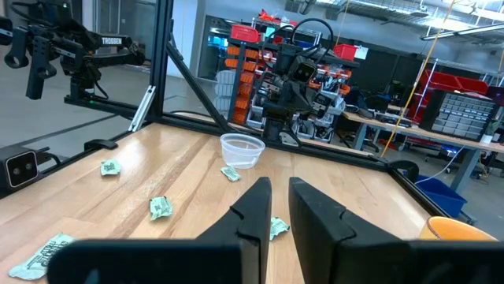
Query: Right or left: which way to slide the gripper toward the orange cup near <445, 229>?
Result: Right.
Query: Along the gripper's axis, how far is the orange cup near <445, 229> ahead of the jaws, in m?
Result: 0.154 metres.
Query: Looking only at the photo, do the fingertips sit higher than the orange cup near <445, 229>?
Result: Yes.
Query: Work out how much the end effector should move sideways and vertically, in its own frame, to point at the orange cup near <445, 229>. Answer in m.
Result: Right 0.221 metres, then down 0.148 metres.
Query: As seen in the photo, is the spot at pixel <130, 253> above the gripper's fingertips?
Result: No.
